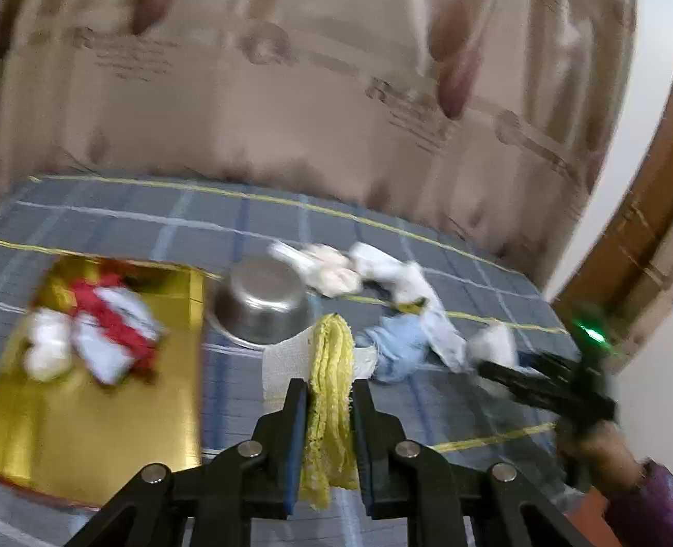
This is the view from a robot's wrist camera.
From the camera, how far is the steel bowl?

Approx. 12.2 inches.

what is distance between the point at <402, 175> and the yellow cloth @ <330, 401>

Approx. 22.5 inches.

